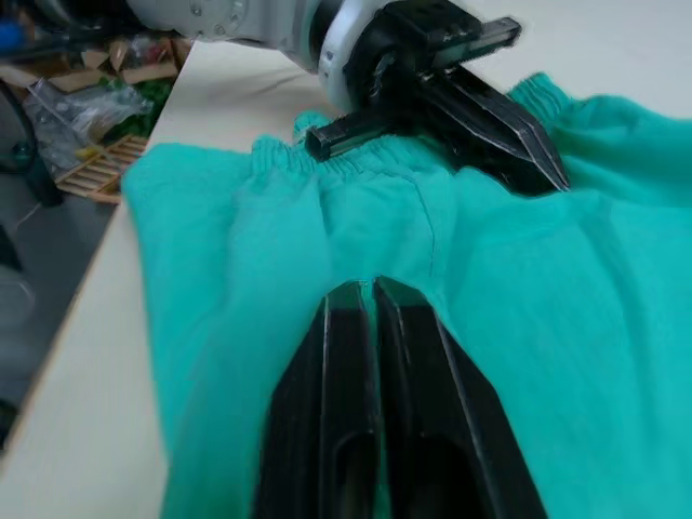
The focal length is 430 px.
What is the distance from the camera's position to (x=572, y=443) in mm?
90

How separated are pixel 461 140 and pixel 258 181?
0.261ft

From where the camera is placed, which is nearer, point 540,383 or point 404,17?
point 540,383

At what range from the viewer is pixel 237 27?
0.195m

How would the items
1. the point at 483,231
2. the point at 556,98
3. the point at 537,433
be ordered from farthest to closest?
the point at 556,98, the point at 483,231, the point at 537,433

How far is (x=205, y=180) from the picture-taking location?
162mm

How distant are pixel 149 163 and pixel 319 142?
6.8 cm

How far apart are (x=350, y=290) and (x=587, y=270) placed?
7.1 cm

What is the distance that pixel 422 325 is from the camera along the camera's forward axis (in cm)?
7.3

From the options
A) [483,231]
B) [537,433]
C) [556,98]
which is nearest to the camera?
[537,433]

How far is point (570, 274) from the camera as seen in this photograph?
115 millimetres

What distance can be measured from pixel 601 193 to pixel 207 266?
0.139 m

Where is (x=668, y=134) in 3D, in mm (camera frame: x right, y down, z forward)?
(117, -44, 152)

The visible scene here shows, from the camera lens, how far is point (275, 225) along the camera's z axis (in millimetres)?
130

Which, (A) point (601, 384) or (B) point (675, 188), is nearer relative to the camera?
(A) point (601, 384)

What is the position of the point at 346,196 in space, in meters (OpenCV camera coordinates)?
(0.000, -0.020, 0.140)

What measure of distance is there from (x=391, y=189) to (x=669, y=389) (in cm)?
9.1

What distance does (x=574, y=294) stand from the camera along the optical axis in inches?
4.39

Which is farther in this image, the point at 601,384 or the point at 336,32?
the point at 336,32

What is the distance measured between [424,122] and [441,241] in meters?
0.074

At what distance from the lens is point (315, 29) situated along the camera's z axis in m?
0.187

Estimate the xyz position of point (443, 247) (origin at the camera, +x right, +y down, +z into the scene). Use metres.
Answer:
(0.028, -0.003, 0.123)

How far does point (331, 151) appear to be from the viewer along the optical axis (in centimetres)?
16.1
